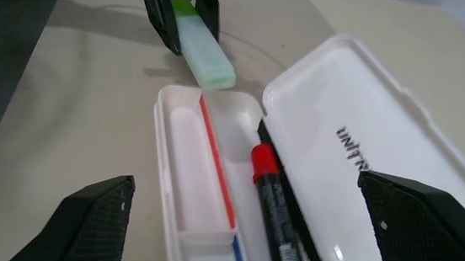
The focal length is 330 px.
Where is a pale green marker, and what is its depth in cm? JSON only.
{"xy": [213, 71], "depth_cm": 24.1}
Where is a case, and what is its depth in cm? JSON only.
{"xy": [340, 119], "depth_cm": 23.5}
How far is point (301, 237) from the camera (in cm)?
21.5
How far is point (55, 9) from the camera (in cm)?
35.8
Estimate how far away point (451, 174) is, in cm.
17.4
